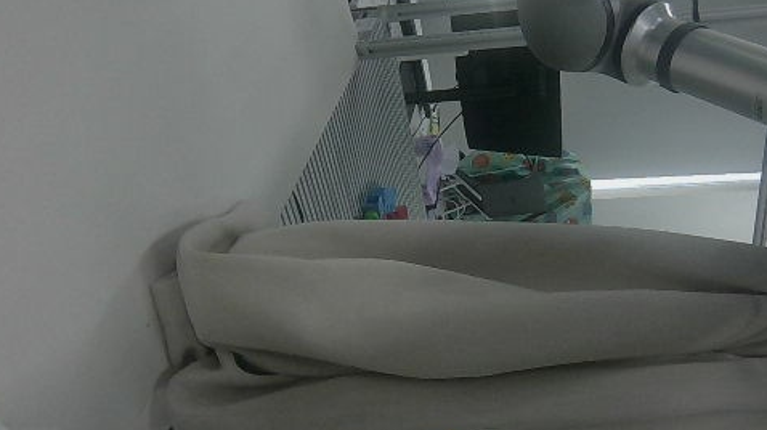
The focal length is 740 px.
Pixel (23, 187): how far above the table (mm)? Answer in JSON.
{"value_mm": 0}

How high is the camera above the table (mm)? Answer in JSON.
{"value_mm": 406}

